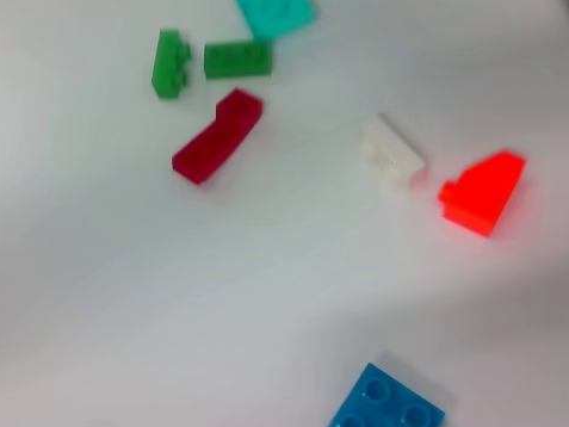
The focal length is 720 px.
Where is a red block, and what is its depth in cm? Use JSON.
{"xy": [475, 199], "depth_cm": 28.3}
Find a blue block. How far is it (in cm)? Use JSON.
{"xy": [382, 408], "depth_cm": 25.8}
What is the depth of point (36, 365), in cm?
29.7
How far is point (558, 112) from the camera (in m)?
0.31
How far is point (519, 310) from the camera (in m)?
0.27
